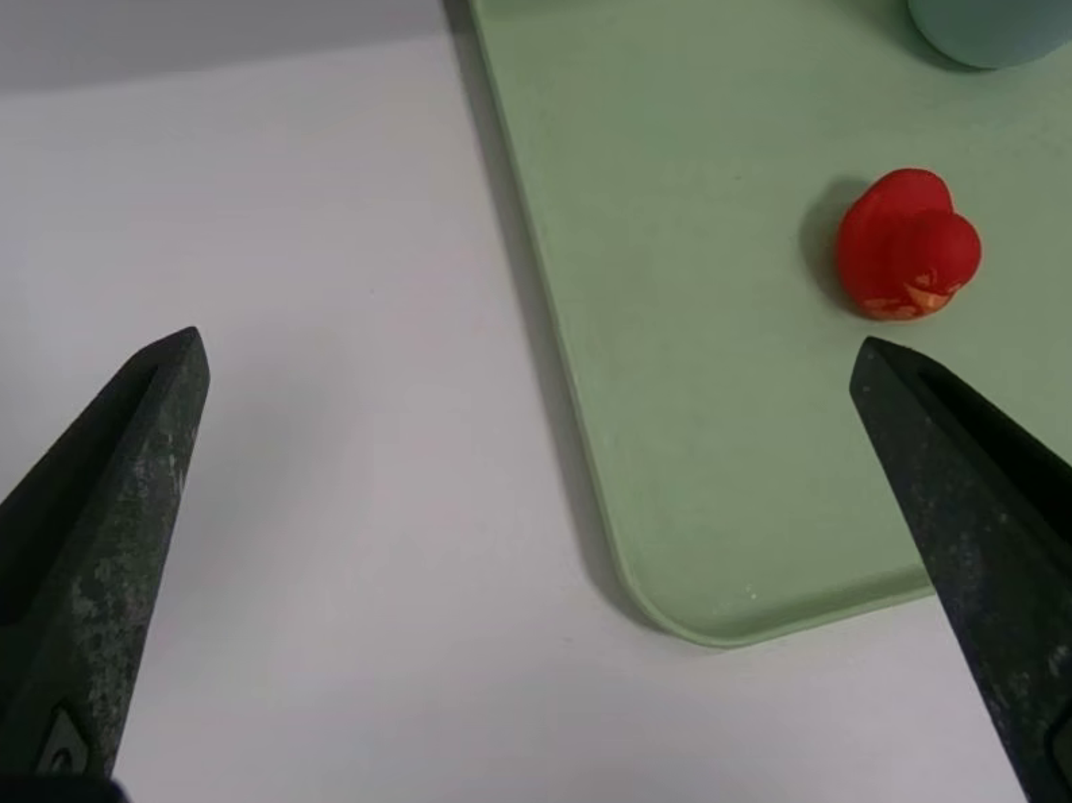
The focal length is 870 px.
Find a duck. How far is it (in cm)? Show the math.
Pixel: (907, 247)
Endpoints: (864, 191), (942, 308)
Size in pixels = √((942 − 864)² + (308 − 191)²) = 141 px
Real size ≈ 4.7 cm
Distance from the camera = focal length × real size / size in pixels = 870 × 4.7 / 141 = 29.0 cm
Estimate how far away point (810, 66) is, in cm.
32.4
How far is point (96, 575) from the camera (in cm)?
8.4
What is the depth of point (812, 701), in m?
0.272
